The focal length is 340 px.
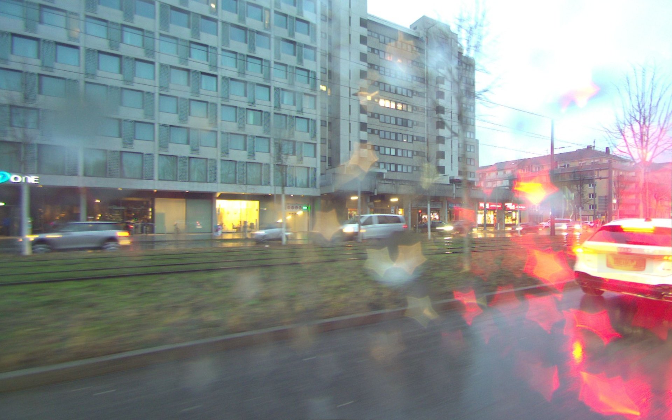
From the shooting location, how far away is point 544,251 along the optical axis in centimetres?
1306

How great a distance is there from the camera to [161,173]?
33.4 m

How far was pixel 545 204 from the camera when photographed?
6799cm

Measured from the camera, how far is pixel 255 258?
10.5 metres

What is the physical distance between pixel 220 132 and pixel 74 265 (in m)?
29.3

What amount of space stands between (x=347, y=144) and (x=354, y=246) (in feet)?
138

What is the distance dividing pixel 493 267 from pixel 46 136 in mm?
35385

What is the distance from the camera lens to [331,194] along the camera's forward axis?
52.3m

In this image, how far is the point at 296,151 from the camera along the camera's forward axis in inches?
1589

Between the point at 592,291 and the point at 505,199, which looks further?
the point at 505,199

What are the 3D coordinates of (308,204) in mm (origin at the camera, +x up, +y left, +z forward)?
(928, 3799, 43149)

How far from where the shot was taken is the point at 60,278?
701 centimetres

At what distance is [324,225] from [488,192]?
1126 inches

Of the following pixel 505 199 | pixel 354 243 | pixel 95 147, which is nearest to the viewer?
pixel 354 243

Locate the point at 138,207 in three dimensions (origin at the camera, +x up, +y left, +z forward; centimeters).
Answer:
(45, 1971, 3397)

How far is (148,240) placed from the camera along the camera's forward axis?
34.3 m

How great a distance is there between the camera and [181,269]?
8.18 meters

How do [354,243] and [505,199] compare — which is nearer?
[354,243]

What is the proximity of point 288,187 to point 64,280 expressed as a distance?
33165mm

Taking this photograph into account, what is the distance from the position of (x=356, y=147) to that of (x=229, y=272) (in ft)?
163

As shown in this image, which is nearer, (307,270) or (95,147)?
(307,270)

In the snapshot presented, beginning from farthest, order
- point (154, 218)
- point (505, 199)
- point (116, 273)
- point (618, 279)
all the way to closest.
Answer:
point (505, 199), point (154, 218), point (116, 273), point (618, 279)

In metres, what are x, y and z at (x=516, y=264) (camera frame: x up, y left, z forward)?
(-1.37, -4.86, 9.44)
